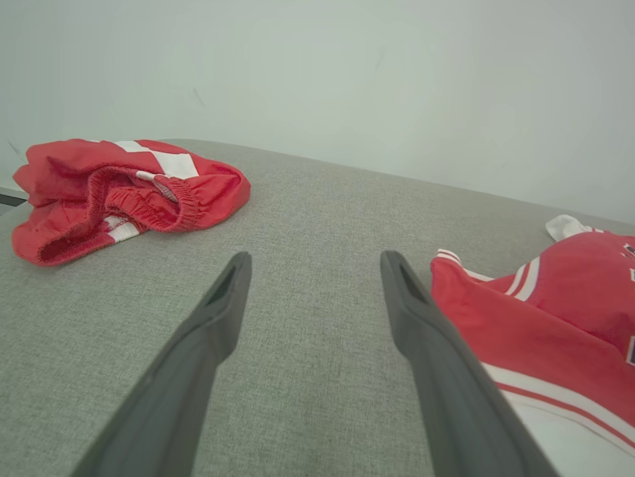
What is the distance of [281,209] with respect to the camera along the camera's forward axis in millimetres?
315

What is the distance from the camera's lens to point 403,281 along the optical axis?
0.301 feet

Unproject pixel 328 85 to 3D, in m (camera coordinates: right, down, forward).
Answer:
(0.020, -0.269, 0.570)

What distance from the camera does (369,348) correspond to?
0.20 metres

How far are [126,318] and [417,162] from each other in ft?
1.82

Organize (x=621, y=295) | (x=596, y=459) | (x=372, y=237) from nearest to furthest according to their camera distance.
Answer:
(x=596, y=459) < (x=621, y=295) < (x=372, y=237)

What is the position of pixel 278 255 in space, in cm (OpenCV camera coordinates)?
(-3.2, 1.4, 25.9)

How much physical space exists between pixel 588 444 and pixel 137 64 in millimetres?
779

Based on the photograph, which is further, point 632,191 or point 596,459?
point 632,191

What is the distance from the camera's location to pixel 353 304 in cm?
22.7

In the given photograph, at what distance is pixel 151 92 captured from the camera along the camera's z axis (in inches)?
24.22

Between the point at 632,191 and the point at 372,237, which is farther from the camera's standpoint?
the point at 632,191

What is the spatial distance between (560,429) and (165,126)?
0.73 meters

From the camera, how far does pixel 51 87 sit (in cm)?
63.4

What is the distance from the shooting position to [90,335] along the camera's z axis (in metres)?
0.19

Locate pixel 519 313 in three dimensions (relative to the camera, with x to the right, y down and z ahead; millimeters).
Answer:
(123, 45, 192)

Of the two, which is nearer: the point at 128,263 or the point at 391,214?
the point at 128,263

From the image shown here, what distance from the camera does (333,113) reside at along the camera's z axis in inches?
23.32

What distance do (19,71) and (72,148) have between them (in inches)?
24.43

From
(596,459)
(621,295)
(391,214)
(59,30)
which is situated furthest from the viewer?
(59,30)

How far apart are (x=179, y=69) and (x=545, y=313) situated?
26.11 inches

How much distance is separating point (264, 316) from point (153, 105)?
1.954 ft

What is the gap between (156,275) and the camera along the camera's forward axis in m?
0.23
